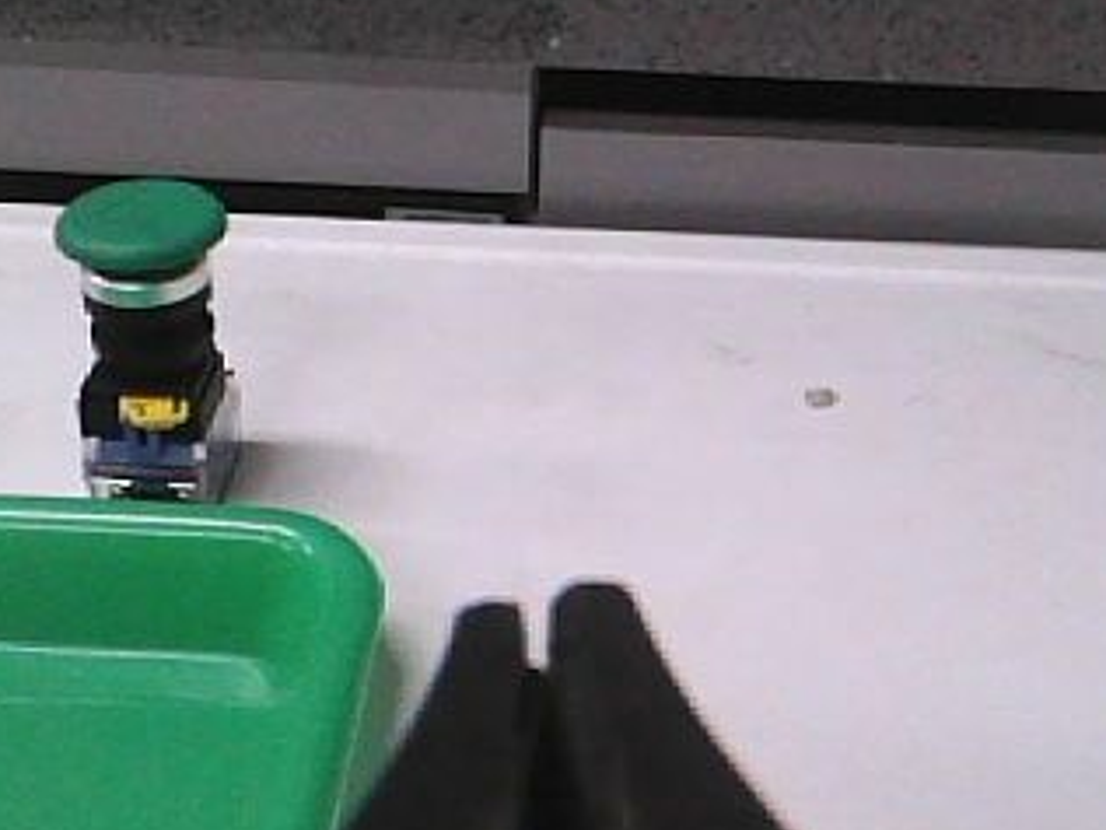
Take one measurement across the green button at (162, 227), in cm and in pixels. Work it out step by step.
Real span ≈ 3.7 cm
Edges: (57, 227), (225, 227)
Span in the image = 225 − 57 = 168 px
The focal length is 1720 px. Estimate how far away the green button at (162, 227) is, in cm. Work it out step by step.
Depth = focal length × real span ÷ span in the image = 1720 × 3.7 ÷ 168 = 37.9 cm
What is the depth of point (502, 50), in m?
0.519
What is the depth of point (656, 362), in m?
0.485
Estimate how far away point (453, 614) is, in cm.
39.0
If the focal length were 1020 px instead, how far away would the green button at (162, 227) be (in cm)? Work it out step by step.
Depth = focal length × real span ÷ span in the image = 1020 × 3.7 ÷ 168 = 22.5 cm
